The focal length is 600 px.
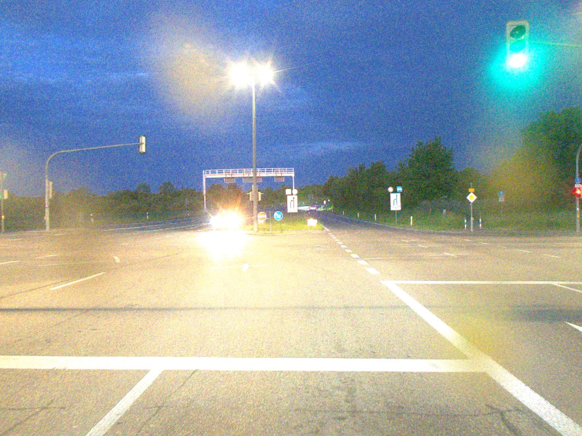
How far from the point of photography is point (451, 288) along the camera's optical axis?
40.3 ft

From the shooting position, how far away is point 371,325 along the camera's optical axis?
8216 mm

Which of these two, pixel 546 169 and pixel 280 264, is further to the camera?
pixel 546 169

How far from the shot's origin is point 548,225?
1786 inches

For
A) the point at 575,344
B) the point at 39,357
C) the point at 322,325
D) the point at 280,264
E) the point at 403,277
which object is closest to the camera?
the point at 39,357

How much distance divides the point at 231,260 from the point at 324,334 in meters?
12.4

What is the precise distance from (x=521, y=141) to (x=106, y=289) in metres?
54.2

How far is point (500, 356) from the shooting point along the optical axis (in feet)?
21.3

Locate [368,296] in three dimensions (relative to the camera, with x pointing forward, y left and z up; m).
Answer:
(11.05, -1.44, -1.40)

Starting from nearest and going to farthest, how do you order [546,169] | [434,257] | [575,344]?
[575,344]
[434,257]
[546,169]

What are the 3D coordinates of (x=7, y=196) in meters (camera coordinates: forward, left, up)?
(42.18, 19.56, 1.38)

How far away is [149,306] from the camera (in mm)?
9911

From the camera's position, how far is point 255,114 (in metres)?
43.9

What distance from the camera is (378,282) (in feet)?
43.3

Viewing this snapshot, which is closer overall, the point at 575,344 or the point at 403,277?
the point at 575,344

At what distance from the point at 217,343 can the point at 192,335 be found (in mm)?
611

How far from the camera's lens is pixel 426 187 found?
69515 mm

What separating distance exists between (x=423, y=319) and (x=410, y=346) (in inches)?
68.3

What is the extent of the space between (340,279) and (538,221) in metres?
37.3

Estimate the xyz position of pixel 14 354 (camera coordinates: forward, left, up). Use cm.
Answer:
(664, 300, -142)

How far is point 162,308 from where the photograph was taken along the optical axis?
982 centimetres

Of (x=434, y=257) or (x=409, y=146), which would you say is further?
(x=409, y=146)

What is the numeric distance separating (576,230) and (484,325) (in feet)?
119
